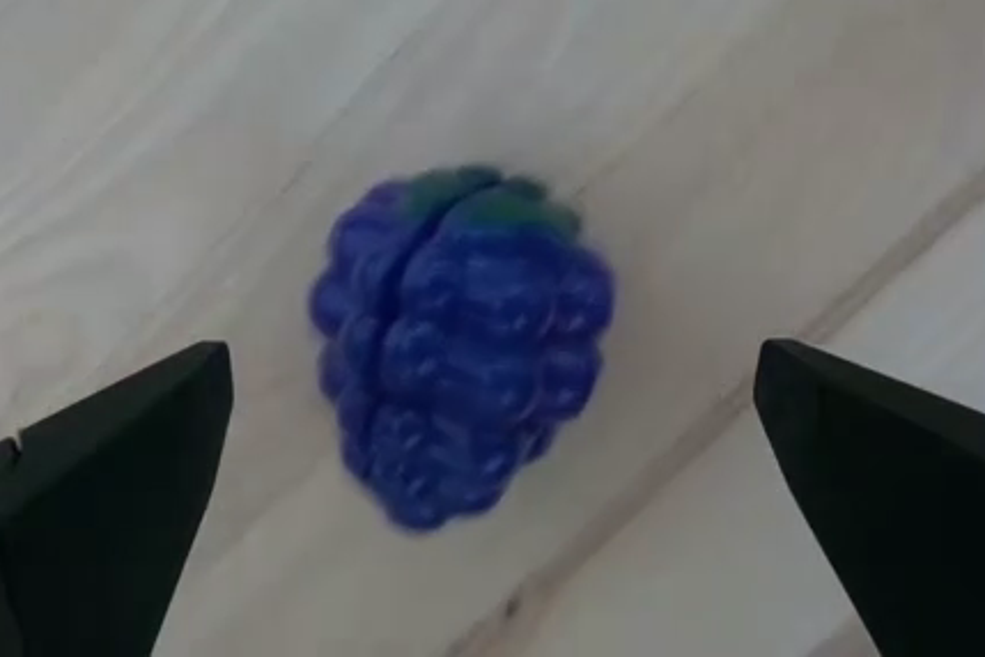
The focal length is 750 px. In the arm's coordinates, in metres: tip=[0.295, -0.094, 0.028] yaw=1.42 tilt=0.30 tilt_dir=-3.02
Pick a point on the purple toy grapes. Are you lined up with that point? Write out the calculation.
Purple toy grapes: pixel (462, 375)
Going straight down, the gripper lands at: (501, 379)
Error right in the picture ≈ -0.006 m
Error up in the picture ≈ 0.001 m
Picture right, in the arm's axes = (cos(yaw), sin(yaw)) = (cos(1.42), sin(1.42)) = (0.150, 0.989)
Picture up, in the arm's axes = (-sin(yaw), cos(yaw)) = (-0.989, 0.150)
Move = error right * picture right + error up * picture up = -0.006 * (0.150, 0.989) + 0.001 * (-0.989, 0.150) = (-0.002, -0.006) m
Goal = tip + move = (0.295, -0.094) + (-0.002, -0.006) = (0.293, -0.100) m
Distance to move = sqrt((-0.002)^2 + (-0.006)^2) = 0.006 m
Lined up (within 0.02 m)? 0.006 < 0.02, so yes
